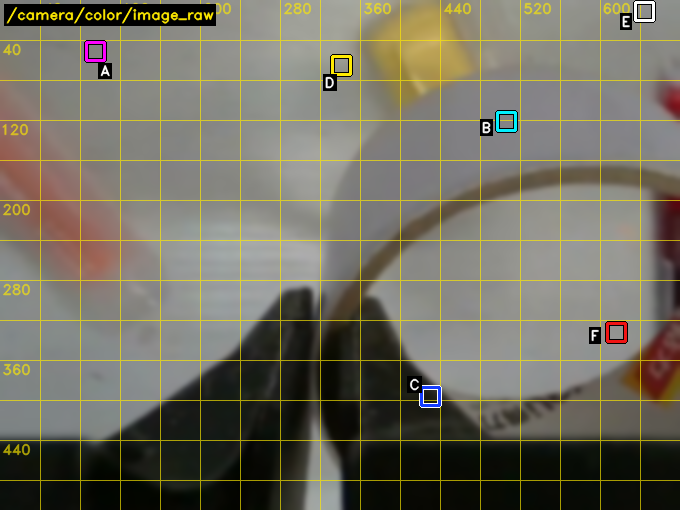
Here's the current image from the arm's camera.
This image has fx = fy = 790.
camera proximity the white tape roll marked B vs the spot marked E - The white tape roll marked B.
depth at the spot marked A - 20.4 centimeters.
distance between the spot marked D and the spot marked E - 9.5 centimeters.
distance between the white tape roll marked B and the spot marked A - 12.3 centimeters.
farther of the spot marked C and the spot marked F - The spot marked F.
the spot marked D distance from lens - 21.9 centimeters.
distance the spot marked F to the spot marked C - 19.4 centimeters.
